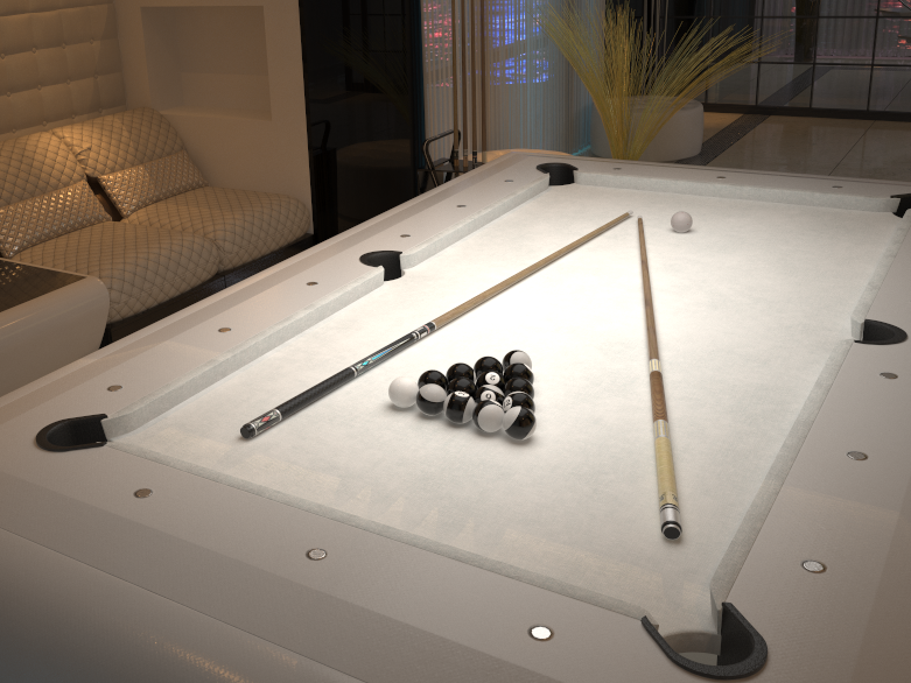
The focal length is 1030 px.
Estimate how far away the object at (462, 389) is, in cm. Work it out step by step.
Edge pixels: (390, 400), (532, 367)
Actual size ≈ 26.7 cm
Size in the image = √((532 − 390)² + (400 − 367)²) = 146 px
Depth = focal length × actual size / size in the image = 1030 × 26.7 / 146 = 188.4 cm
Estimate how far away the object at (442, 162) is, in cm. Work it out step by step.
Edge pixels: (457, 129), (420, 191)
Actual size ≈ 34.3 cm
Size in the image = √((457 − 420)² + (191 − 129)²) = 72 px
Depth = focal length × actual size / size in the image = 1030 × 34.3 / 72 = 490.7 cm
